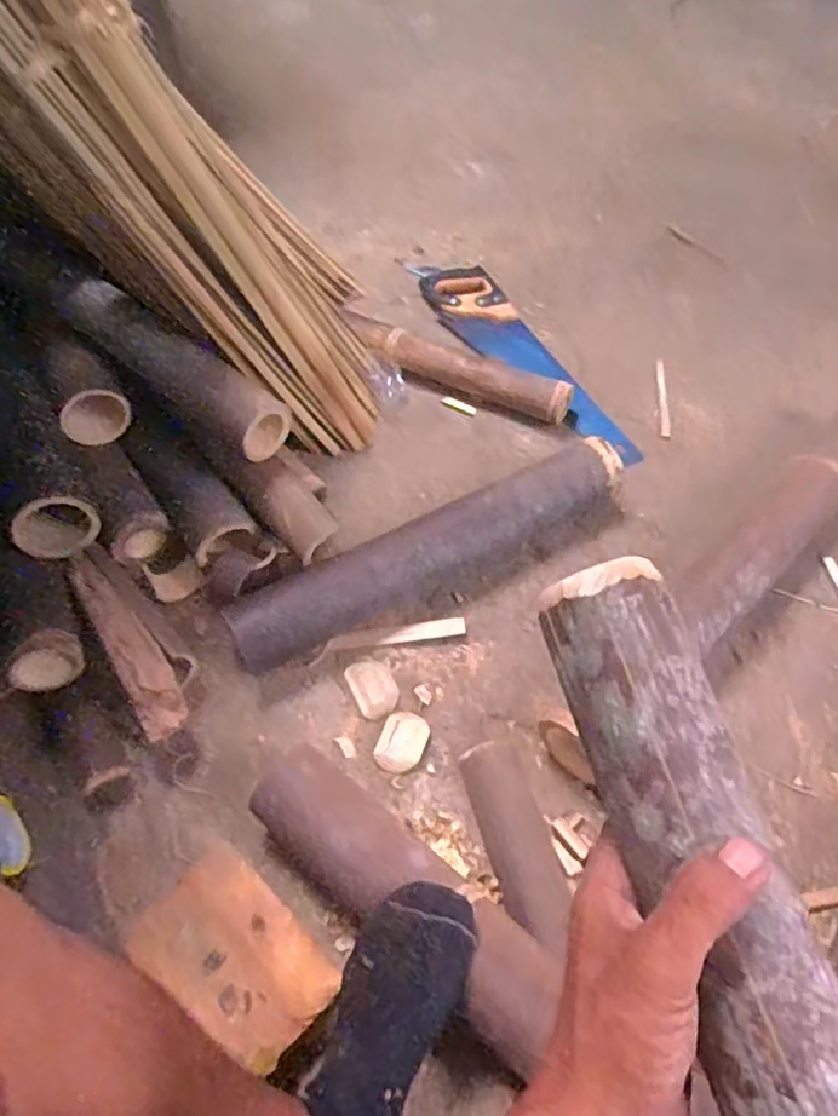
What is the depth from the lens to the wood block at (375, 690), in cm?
75.3
